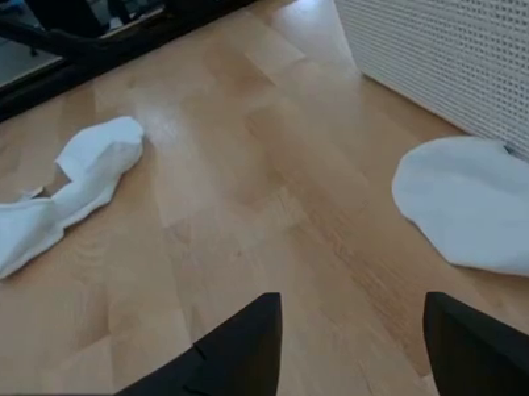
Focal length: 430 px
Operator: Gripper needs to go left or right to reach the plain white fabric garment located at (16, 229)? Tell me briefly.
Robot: Left.
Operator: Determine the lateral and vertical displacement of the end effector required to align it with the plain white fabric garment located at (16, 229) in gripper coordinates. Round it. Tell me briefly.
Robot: You'd move 0.23 m left and 0.05 m down.
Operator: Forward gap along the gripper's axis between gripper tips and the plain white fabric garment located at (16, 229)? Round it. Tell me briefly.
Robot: 0.20 m more.
